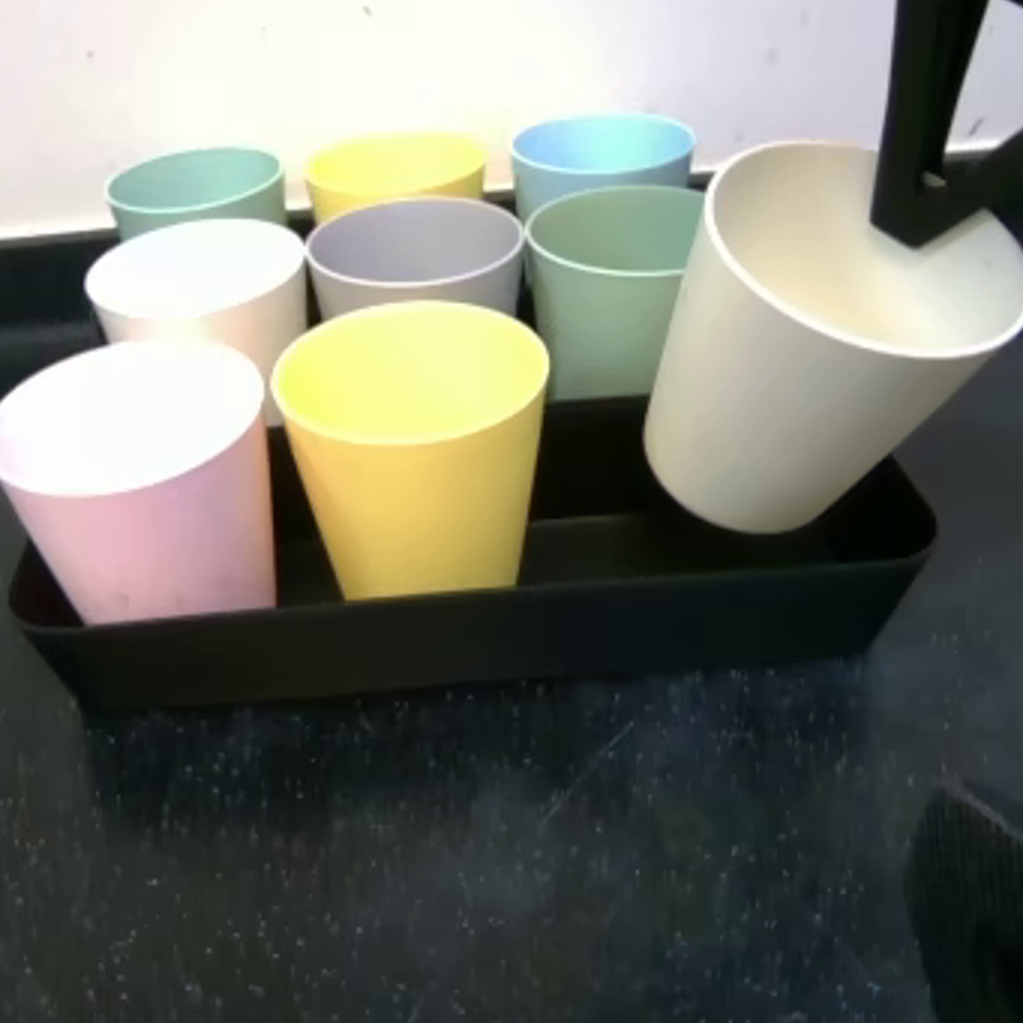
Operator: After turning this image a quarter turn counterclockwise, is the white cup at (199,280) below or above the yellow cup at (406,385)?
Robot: below
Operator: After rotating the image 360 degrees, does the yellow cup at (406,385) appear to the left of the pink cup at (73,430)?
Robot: no
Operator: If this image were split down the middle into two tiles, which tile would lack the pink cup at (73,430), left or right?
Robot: right
